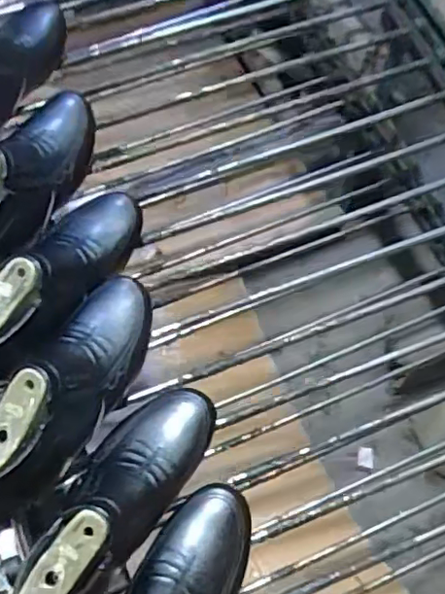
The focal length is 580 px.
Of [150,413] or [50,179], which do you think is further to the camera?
[50,179]

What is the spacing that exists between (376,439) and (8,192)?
1014mm

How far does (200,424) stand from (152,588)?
17.8cm

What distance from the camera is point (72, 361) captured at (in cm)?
62.1

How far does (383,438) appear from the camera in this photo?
1.343 m

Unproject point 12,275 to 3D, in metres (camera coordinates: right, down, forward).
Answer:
(-0.224, -0.020, 0.615)

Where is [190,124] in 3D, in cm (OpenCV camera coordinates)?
(-6.7, -34.6, 125.1)

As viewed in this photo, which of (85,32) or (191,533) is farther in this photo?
(85,32)

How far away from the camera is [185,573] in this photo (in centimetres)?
51.7

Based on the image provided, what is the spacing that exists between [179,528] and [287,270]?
2.650 feet

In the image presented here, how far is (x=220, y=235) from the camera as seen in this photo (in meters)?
1.409

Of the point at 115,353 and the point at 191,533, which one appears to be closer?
the point at 191,533

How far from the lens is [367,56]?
108.1 centimetres

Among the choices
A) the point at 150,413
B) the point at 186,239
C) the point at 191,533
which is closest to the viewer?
the point at 191,533

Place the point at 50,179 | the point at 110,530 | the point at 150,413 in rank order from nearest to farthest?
the point at 110,530
the point at 150,413
the point at 50,179

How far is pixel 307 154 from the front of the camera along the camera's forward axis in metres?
1.357

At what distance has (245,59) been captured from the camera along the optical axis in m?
1.343

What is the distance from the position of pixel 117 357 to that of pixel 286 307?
724 millimetres

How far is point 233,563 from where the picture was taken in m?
0.531

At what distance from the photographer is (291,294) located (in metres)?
1.297

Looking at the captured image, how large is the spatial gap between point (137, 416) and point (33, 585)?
198 millimetres

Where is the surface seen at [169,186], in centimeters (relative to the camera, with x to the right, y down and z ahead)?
(-11.4, -22.7, 126.9)

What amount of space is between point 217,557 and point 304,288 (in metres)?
0.842
